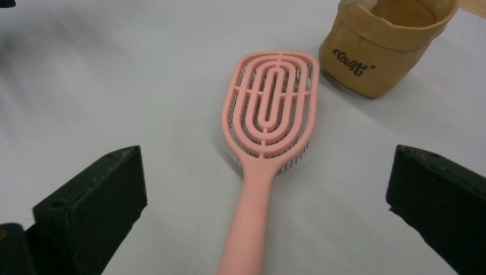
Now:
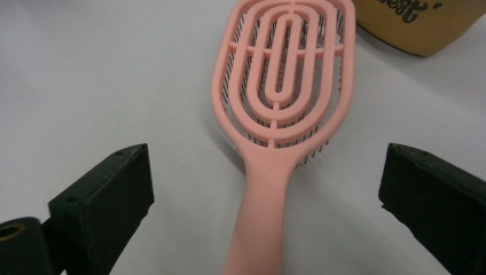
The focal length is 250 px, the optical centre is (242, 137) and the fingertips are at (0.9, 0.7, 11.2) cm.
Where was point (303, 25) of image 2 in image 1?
[285, 76]
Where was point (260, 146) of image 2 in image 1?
[254, 157]
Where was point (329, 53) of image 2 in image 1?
[301, 96]
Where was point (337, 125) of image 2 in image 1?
[305, 144]
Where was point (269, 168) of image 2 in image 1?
[259, 173]
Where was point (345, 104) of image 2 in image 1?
[311, 130]
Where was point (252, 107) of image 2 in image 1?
[249, 131]
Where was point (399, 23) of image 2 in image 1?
[352, 76]
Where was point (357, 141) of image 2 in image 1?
[324, 157]
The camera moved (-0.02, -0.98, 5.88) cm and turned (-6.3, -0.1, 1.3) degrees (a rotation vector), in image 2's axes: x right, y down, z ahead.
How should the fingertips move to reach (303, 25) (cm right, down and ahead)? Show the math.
Match in image 1: (285, 76)
Lens distortion: small
Without the rotation = (285, 76) rotated by (6.3, 0.1, -1.3) degrees = (285, 45)
Disparity in y = 45 - 25 = 20 px
Pixels from centre = 45 - 137 = -92 px
Depth = (focal length · move down - pixels from centre · move ahead) / disparity = (250 · (-0.98) - (-92) · 5.88) / 20 = (-245 - (-540.96)) / 20 = 295.96 / 20 = 14.8 cm
Right of the camera = (x - centre x) · depth / focal length = (303 - 242) · 14.8 / 250 = 3.6 cm
Down from the camera = (y - centre y) · depth / focal length = (25 - 137) · 14.8 / 250 = -6.6 cm
From the fingertips = (right, down, depth) - fingertips = (3.6, -6.6, 14.8) - (0.9, 0.7, 11.2) = (2.7, -7.3, 3.6) cm
Between the fingers? no
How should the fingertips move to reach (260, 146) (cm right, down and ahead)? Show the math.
Match in image 1: (254, 157)
Lens distortion: small
Without the rotation = (254, 157) rotated by (6.3, 0.1, -1.3) degrees = (255, 129)
Disparity in y = 129 - 146 = -17 px
Pixels from centre = 129 - 137 = -8 px
Depth = (focal length · move down - pixels from centre · move ahead) / disparity = (250 · (-0.98) - (-8) · 5.88) / (-17) = (-245 - (-47.04)) / (-17) = -197.96 / (-17) = 11.6 cm
Right of the camera = (x - centre x) · depth / focal length = (260 - 242) · 11.6 / 250 = 0.8 cm
Down from the camera = (y - centre y) · depth / focal length = (146 - 137) · 11.6 / 250 = 0.4 cm
From the fingertips = (right, down, depth) - fingertips = (0.8, 0.4, 11.6) - (0.9, 0.7, 11.2) = (-0.1, -0.3, 0.4) cm
Between the fingers? yes
